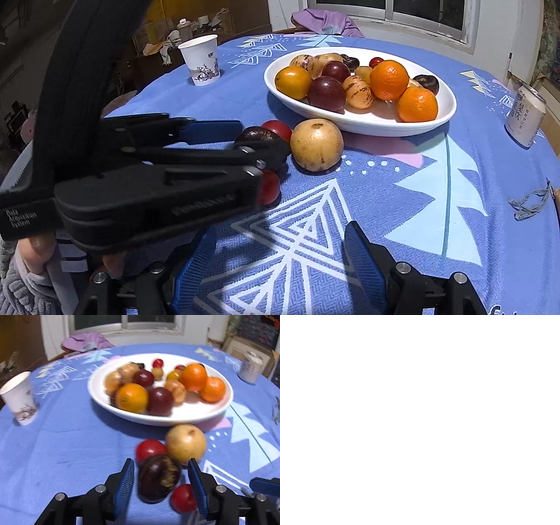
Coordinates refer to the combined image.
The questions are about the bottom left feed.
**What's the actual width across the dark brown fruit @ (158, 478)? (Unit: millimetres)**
35 mm

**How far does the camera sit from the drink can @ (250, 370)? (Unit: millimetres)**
321 mm

